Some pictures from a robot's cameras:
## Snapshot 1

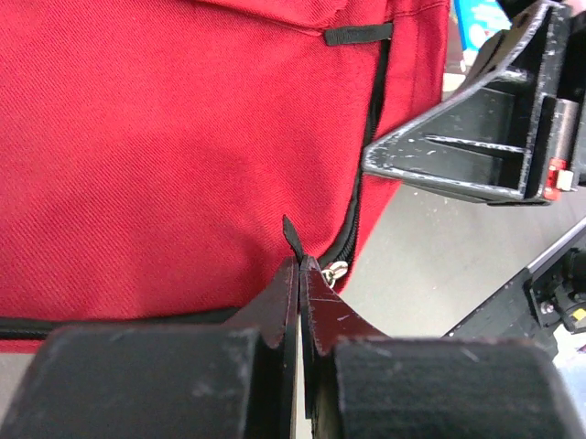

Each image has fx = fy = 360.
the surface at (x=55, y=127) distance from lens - 167 mm
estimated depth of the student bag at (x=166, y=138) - 185 mm
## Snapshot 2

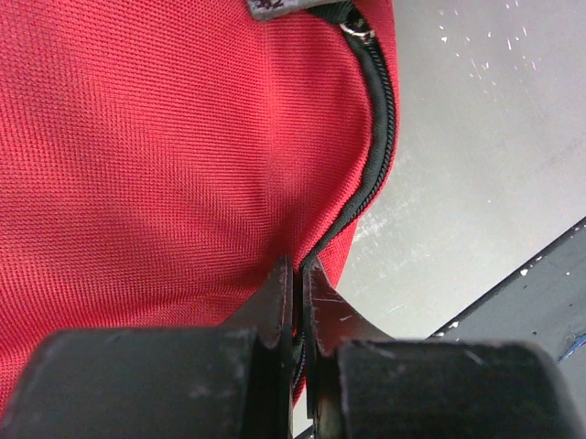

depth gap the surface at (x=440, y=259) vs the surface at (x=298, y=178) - 38 mm
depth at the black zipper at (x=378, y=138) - 150 mm
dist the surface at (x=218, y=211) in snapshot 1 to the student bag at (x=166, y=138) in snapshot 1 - 46 mm
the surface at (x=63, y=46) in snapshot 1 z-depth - 175 mm
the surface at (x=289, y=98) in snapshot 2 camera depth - 148 mm
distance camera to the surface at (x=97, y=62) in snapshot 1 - 181 mm
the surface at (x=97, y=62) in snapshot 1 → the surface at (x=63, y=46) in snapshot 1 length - 16 mm
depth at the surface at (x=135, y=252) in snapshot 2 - 134 mm
